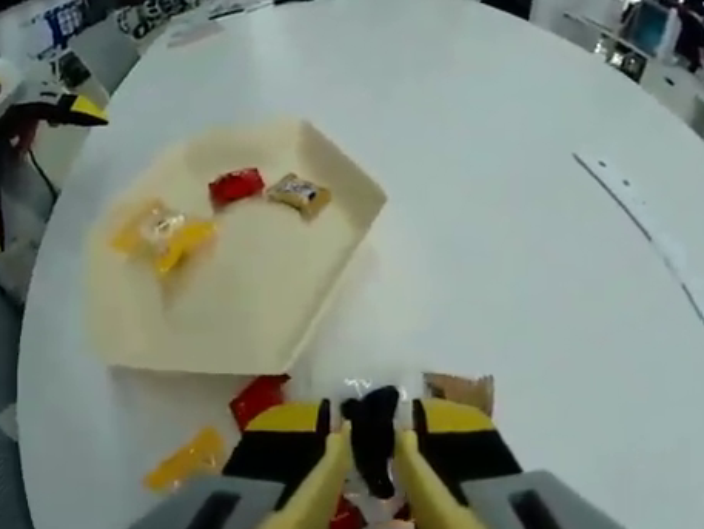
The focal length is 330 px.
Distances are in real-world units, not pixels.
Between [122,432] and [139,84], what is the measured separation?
1.965ft

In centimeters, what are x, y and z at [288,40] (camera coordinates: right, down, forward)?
(-12.3, -40.7, 48.3)

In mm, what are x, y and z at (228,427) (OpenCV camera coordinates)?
(-65, 85, 145)

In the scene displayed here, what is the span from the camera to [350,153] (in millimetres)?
266

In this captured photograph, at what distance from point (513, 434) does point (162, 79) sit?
665mm

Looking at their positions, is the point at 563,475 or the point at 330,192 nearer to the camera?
the point at 563,475

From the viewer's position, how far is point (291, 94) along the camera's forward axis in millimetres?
340

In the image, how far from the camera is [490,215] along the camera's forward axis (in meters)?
0.222

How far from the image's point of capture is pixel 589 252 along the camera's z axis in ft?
0.655

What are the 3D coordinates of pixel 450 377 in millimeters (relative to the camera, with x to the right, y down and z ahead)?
(50, 59, 155)

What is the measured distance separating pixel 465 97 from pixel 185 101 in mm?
368

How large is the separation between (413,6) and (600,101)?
2.012 ft

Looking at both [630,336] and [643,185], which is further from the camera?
[643,185]

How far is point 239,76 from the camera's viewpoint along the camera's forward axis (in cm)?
39.3

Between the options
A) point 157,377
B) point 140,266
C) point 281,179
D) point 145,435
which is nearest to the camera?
point 145,435

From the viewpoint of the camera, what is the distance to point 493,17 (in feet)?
2.264

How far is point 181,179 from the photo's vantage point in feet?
0.783

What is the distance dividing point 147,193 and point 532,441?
31.1cm

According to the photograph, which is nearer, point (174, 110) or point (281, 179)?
point (281, 179)

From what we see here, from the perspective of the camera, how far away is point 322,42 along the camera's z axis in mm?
467

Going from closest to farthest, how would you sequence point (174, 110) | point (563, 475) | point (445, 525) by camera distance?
point (445, 525) → point (563, 475) → point (174, 110)

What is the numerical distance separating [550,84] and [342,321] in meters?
0.497

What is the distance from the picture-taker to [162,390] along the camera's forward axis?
0.512 ft
